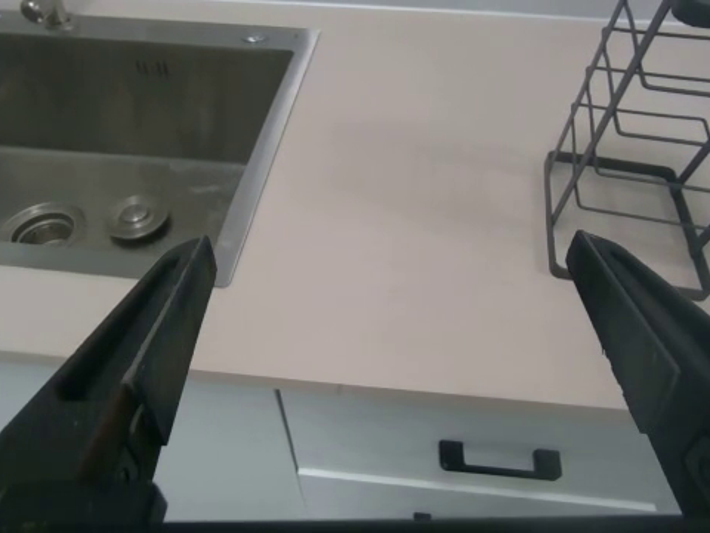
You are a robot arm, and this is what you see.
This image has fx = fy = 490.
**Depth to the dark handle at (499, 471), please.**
Maybe 0.434 meters.

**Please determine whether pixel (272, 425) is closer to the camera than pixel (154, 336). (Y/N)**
N

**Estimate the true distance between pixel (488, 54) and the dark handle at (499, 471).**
About 0.507 meters.

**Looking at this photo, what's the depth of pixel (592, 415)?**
Somewhere near 0.326 meters.

